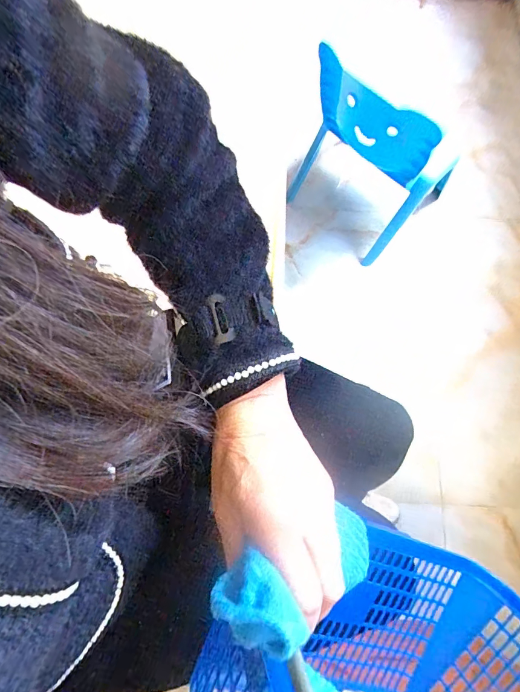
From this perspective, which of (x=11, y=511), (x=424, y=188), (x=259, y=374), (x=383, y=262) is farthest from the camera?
(x=383, y=262)

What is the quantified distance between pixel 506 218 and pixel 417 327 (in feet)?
1.735

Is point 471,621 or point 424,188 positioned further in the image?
point 424,188

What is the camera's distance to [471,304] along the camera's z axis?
1194mm

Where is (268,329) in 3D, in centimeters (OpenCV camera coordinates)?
(0.6, -1.1, 24.6)

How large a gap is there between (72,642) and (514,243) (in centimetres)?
133.9

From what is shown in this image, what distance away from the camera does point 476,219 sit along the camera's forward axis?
46.95 inches

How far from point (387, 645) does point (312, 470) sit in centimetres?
30.3

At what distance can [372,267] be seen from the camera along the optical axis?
1.144 m

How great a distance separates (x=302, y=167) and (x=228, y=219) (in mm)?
1038

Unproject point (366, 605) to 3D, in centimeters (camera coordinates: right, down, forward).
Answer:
(10.6, 25.9, 38.3)

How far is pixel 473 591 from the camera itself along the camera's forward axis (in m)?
0.414

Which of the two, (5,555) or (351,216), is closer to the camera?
(5,555)

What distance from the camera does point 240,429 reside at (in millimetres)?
233

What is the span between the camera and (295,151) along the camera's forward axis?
3.767 feet

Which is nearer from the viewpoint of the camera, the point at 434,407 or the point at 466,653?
the point at 466,653

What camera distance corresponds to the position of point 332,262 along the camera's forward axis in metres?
1.185

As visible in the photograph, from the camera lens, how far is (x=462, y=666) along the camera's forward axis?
399 millimetres

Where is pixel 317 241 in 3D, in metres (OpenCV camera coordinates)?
(0.174, -0.317, 1.161)

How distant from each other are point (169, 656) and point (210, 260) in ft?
1.088

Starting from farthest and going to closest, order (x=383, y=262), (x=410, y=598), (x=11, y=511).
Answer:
(x=383, y=262)
(x=410, y=598)
(x=11, y=511)

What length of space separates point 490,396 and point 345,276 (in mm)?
566

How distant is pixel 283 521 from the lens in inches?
7.96
